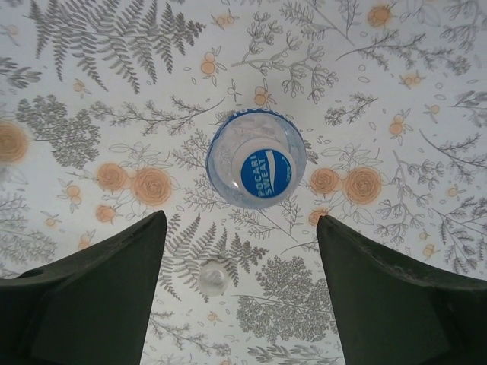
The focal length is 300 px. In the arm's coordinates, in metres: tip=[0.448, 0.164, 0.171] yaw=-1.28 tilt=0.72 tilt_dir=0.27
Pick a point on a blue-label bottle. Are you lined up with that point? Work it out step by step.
Blue-label bottle: at (256, 166)
Going straight down, the gripper lands at: (241, 204)
Offset right in the picture ~ 0.007 m
Offset up in the picture ~ 0.027 m
Picture right, in the arm's axes = (cos(yaw), sin(yaw)) = (cos(-1.28), sin(-1.28)) = (0.287, -0.958)
Picture up, in the arm's axes = (-sin(yaw), cos(yaw)) = (0.958, 0.287)
Move = offset right * picture right + offset up * picture up = 0.007 * (0.287, -0.958) + 0.027 * (0.958, 0.287) = (0.028, 0.001) m
Target = tip + move = (0.448, 0.164) + (0.028, 0.001) = (0.476, 0.165) m
Length of the move = sqrt(0.028**2 + 0.001**2) = 0.028 m
Lined up (within 0.02 m)? 0.028 >= 0.02, so no
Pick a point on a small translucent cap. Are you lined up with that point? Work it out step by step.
Small translucent cap: at (212, 277)
Going straight down, the gripper lands at: (241, 204)
Offset right in the picture ~ -0.030 m
Offset up in the picture ~ -0.110 m
Picture right, in the arm's axes = (cos(yaw), sin(yaw)) = (cos(-1.28), sin(-1.28)) = (0.287, -0.958)
Picture up, in the arm's axes = (-sin(yaw), cos(yaw)) = (0.958, 0.287)
Move = offset right * picture right + offset up * picture up = -0.030 * (0.287, -0.958) + (-0.110) * (0.958, 0.287) = (-0.114, -0.003) m
Target = tip + move = (0.448, 0.164) + (-0.114, -0.003) = (0.334, 0.161) m
Length of the move = sqrt((-0.114)**2 + (-0.003)**2) = 0.114 m
Lined up (within 0.02 m)? 0.114 >= 0.02, so no
